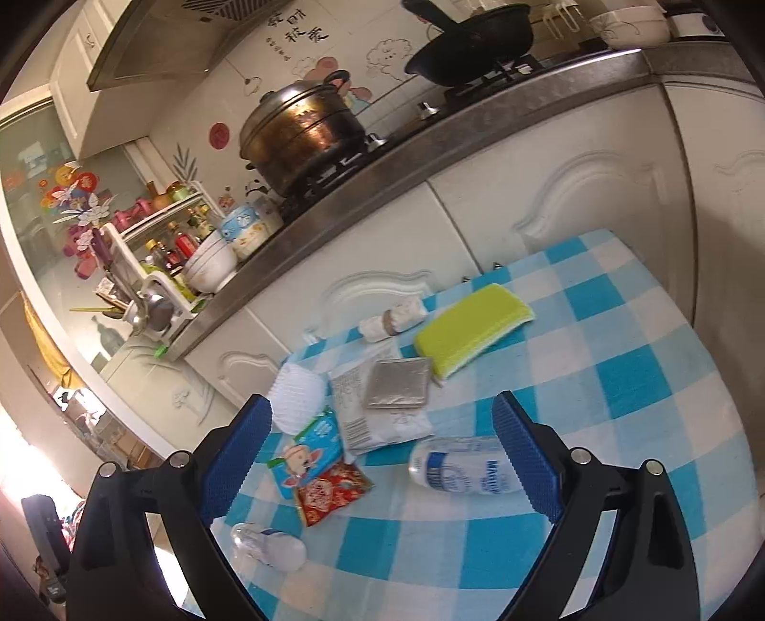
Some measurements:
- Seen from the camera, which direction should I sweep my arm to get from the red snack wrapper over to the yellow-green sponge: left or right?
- Right
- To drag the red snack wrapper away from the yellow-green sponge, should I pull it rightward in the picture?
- No
